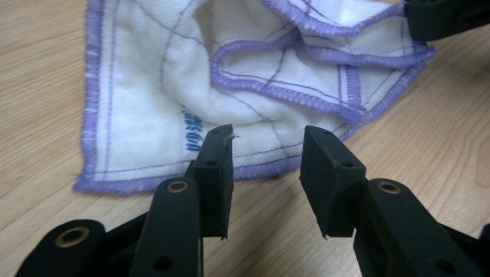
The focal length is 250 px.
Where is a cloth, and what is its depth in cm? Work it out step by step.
Location: (273, 66)
Opposite edges: (87, 96), (396, 96)
Apparent span = 396 - 87 = 309 px
Physical span ~ 16.0 cm
Depth = focal length * physical span / apparent span = 250 * 16.0 / 309 = 12.9 cm
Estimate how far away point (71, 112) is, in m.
0.13
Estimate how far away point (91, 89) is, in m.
0.12
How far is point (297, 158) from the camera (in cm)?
11.9
